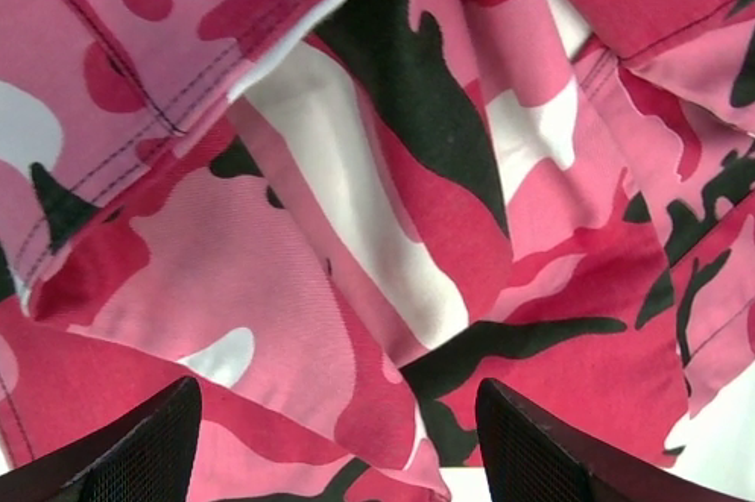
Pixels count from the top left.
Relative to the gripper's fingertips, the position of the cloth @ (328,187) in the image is higher.
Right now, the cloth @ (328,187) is 8.9 centimeters from the gripper tips.
